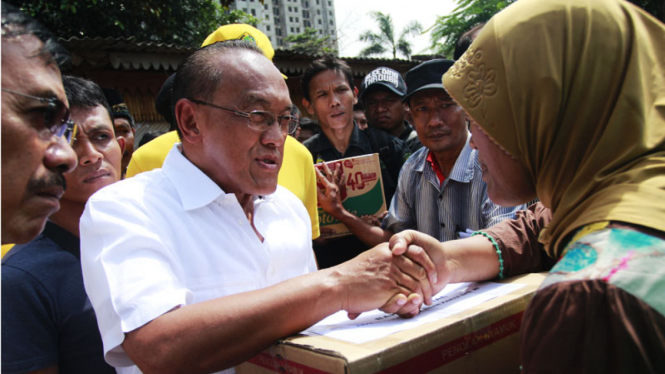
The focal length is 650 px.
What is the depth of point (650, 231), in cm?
70.2
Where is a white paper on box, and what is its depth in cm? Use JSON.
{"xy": [396, 324], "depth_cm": 84.7}
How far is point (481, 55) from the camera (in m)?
0.857
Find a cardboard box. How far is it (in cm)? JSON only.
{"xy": [355, 192], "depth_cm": 152.5}
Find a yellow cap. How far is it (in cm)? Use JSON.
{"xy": [241, 35], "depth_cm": 147.2}
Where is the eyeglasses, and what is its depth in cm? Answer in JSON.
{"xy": [260, 118], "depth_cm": 105.0}
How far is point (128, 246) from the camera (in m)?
0.874
